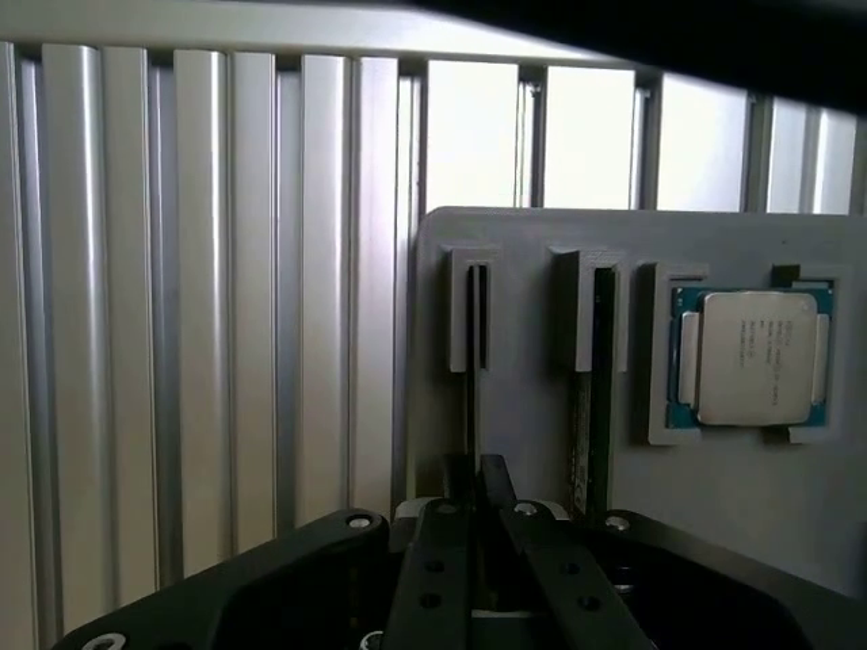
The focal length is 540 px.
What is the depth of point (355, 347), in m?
0.18
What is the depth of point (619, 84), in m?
0.18
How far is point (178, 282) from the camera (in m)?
0.18
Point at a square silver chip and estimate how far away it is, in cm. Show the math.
Location: (756, 355)
Opposite edges: (754, 425), (760, 291)
Size in pixels = sqrt((760 - 754)^2 + (425 - 291)^2) = 134 px
True size: about 4.2 cm
Distance from the camera = focal length * true size / size in pixels = 540 * 4.2 / 134 = 16.9 cm
